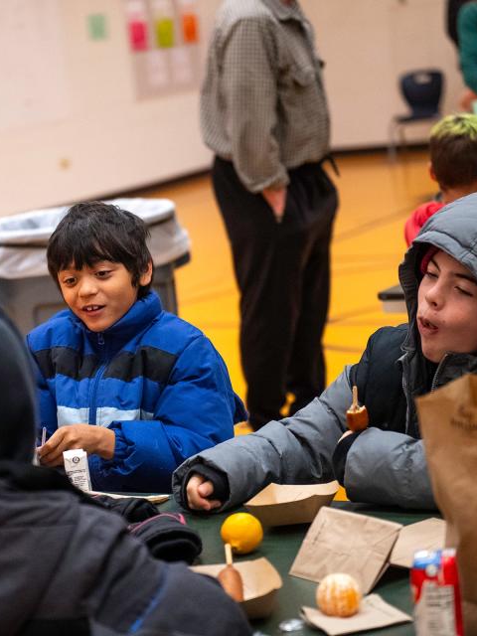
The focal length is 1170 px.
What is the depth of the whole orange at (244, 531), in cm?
193.8
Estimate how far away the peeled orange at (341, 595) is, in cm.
166.0
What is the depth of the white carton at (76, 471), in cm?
234.8
